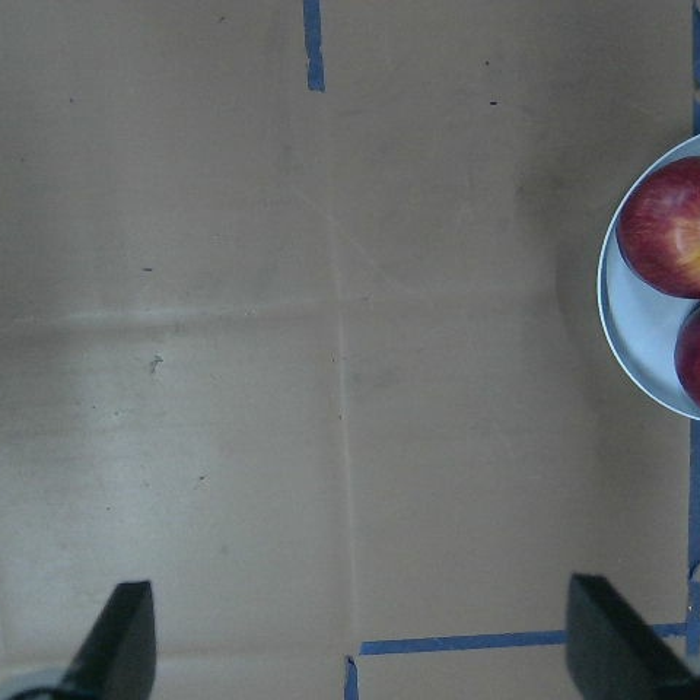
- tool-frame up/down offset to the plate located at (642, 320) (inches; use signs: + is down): -2.1
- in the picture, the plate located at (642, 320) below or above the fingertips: above
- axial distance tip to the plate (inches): 10.7
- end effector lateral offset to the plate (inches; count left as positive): -7.8
